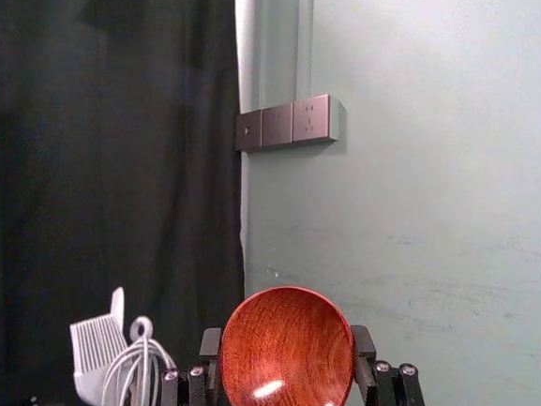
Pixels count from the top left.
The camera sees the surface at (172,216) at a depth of 84 centimetres.
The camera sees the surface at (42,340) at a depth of 70 centimetres.
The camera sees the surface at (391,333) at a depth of 67 centimetres.
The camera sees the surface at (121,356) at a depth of 22 centimetres.
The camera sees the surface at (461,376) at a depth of 60 centimetres.
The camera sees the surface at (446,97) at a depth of 62 centimetres.
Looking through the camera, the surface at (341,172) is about 75 centimetres away.
